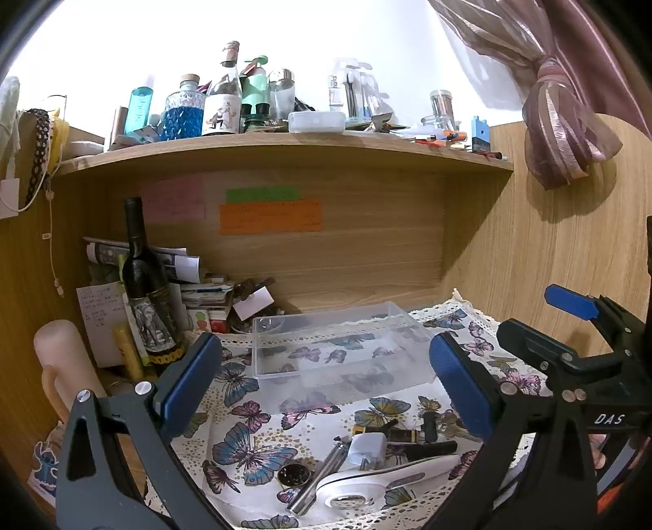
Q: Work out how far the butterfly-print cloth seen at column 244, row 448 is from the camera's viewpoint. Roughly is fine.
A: about 223 mm
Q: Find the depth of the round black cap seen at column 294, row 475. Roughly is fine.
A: about 187 mm
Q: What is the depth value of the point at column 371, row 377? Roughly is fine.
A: about 301 mm
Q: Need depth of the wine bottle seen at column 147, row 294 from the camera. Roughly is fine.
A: about 276 mm
